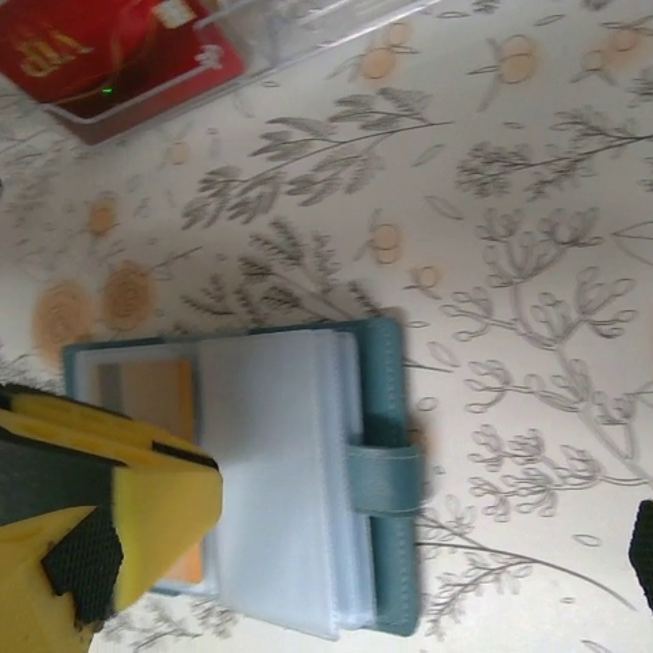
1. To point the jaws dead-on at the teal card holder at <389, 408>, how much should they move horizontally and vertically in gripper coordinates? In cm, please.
0.6 right / 2.7 down
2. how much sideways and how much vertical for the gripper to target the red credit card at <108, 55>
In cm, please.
9.5 left / 8.0 up
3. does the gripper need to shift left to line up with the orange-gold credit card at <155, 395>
yes
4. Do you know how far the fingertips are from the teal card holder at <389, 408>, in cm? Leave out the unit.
8.2
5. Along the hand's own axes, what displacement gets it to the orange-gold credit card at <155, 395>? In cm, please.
8.4 left / 4.0 down / 10.7 forward
